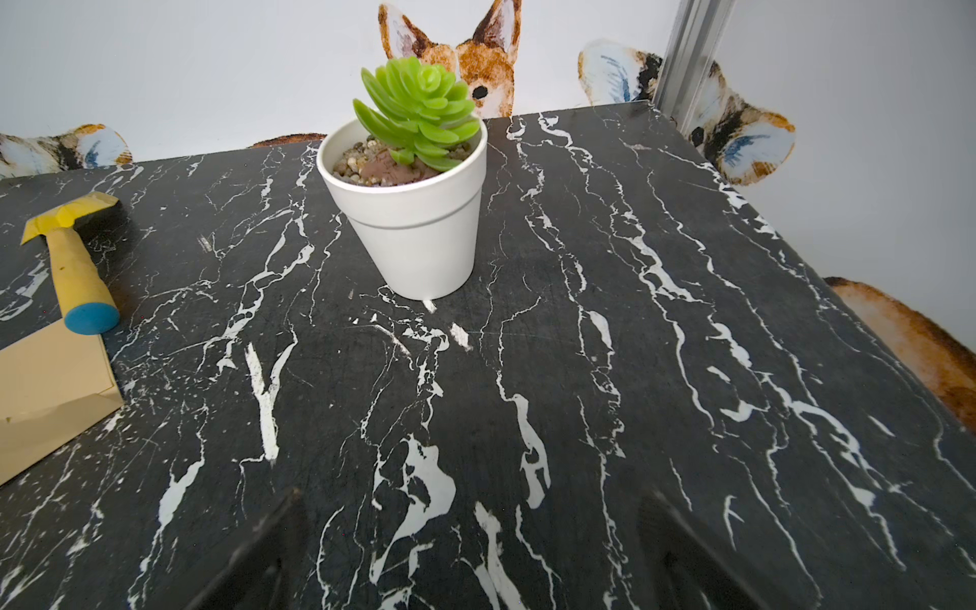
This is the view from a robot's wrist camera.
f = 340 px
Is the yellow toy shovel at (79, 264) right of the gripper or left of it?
left
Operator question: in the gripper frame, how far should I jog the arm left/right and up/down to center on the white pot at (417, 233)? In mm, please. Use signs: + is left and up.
31, 41
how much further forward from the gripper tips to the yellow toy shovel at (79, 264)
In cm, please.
15.8
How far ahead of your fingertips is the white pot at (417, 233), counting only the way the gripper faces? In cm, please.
11.5
